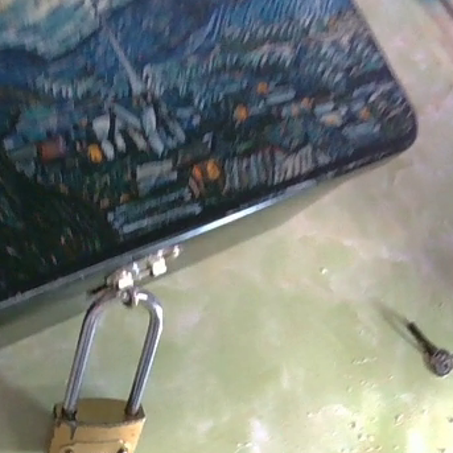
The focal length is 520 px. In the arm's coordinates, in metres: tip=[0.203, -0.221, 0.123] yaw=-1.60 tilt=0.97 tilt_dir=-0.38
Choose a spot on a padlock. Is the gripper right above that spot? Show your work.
Padlock: at (95, 436)
Where the gripper would land: (101, 445)
Error right in the image: about -0.002 m
Error up in the image: about 0.003 m
Image right, in the arm's axes = (cos(yaw), sin(yaw)) = (cos(-1.60), sin(-1.60)) = (-0.029, -1.000)
Image up, in the arm's axes = (-sin(yaw), cos(yaw)) = (1.000, -0.029)
Move = error right * image right + error up * image up = -0.002 * (-0.029, -1.000) + 0.003 * (1.000, -0.029) = (0.003, 0.002) m
New position = tip + move = (0.203, -0.221) + (0.003, 0.002) = (0.206, -0.219) m
Distance to move = sqrt(0.003^2 + 0.002^2) = 0.004 m
Lined up (within 0.02 m)? 0.004 < 0.02, so yes
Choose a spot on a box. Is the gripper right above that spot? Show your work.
Box: at (32, 108)
Where the gripper would land: (101, 445)
Error right in the image: about -0.041 m
Error up in the image: about 0.072 m
Image right, in the arm's axes = (cos(yaw), sin(yaw)) = (cos(-1.60), sin(-1.60)) = (-0.029, -1.000)
Image up, in the arm's axes = (-sin(yaw), cos(yaw)) = (1.000, -0.029)
Move = error right * image right + error up * image up = -0.041 * (-0.029, -1.000) + 0.072 * (1.000, -0.029) = (0.073, 0.039) m
New position = tip + move = (0.203, -0.221) + (0.073, 0.039) = (0.276, -0.182) m
Distance to move = sqrt(0.073^2 + 0.039^2) = 0.083 m
Lined up (within 0.02 m)? 0.083 >= 0.02, so no
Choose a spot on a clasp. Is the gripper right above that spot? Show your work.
Clasp: at (135, 267)
Where the gripper would land: (101, 445)
Error right in the image: about -0.009 m, after correcting for the viewing angle (in raw pixels, the point is right of the landing spot)
Error up in the image: about 0.041 m
Image right, in the arm's axes = (cos(yaw), sin(yaw)) = (cos(-1.60), sin(-1.60)) = (-0.029, -1.000)
Image up, in the arm's axes = (-sin(yaw), cos(yaw)) = (1.000, -0.029)
Move = error right * image right + error up * image up = -0.009 * (-0.029, -1.000) + 0.041 * (1.000, -0.029) = (0.041, 0.008) m
New position = tip + move = (0.203, -0.221) + (0.041, 0.008) = (0.244, -0.213) m
Distance to move = sqrt(0.041^2 + 0.008^2) = 0.042 m
Lined up (within 0.02 m)? 0.042 >= 0.02, so no
